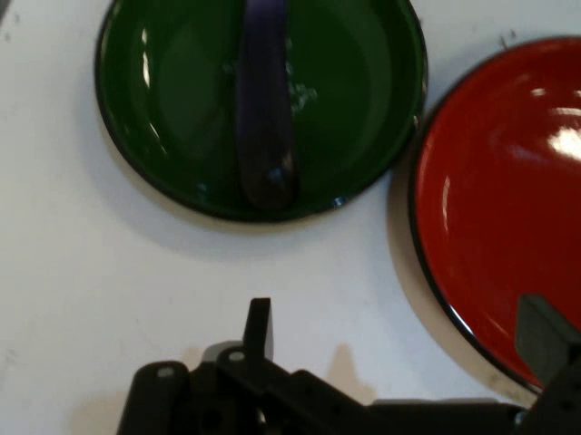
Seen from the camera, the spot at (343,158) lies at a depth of 38.0cm.
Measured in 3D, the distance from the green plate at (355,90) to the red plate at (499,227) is 13.8cm.
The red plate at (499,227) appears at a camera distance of 37.1cm.
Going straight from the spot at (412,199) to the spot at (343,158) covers 5.9cm.
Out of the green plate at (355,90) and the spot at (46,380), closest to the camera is the spot at (46,380).
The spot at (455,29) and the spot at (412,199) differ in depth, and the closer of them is the spot at (412,199).
